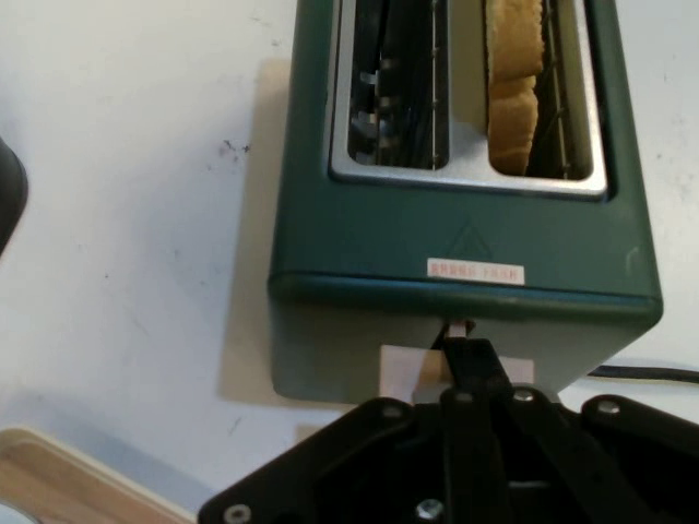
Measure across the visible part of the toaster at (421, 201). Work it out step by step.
Real size ≈ 12.1 cm
Edge pixels: (279, 201), (646, 201)
Size in pixels = 646 − 279 = 367 px
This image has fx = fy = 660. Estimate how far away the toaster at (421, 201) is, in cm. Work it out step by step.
Depth = focal length × real size ÷ size in pixels = 660 × 12.1 ÷ 367 = 21.8 cm
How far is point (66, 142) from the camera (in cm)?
39.7
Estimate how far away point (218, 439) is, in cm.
33.1
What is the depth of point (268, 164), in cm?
40.0
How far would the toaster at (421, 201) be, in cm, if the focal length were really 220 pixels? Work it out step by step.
Depth = focal length × real size ÷ size in pixels = 220 × 12.1 ÷ 367 = 7.3 cm
